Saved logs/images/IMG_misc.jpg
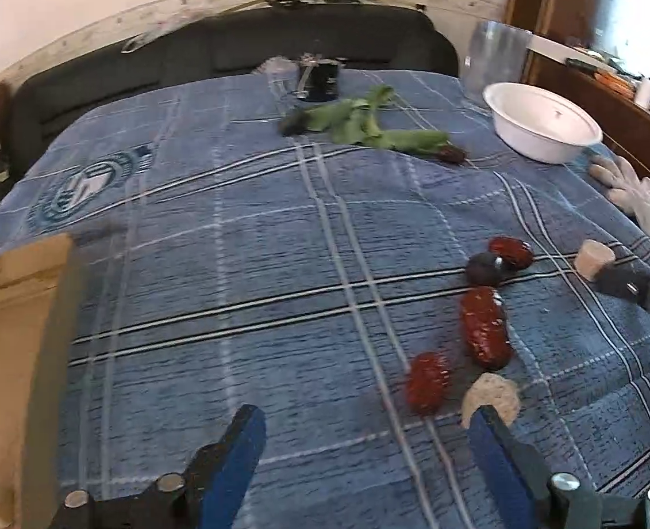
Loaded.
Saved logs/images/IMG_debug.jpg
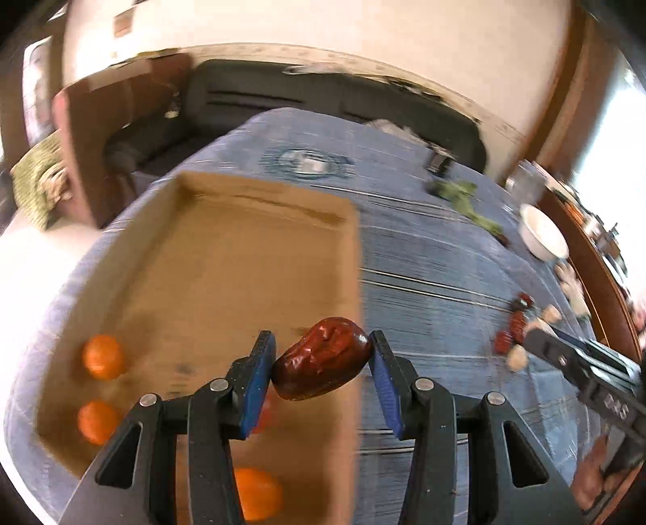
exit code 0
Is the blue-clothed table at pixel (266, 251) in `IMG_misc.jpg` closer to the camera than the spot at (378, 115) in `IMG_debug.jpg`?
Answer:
yes
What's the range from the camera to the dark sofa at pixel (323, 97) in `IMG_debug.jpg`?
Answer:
approx. 41.6 inches
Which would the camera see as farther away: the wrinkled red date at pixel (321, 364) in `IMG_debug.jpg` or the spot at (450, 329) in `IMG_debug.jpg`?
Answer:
the spot at (450, 329) in `IMG_debug.jpg`
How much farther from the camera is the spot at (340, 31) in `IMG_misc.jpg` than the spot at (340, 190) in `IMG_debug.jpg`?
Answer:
29.0 inches
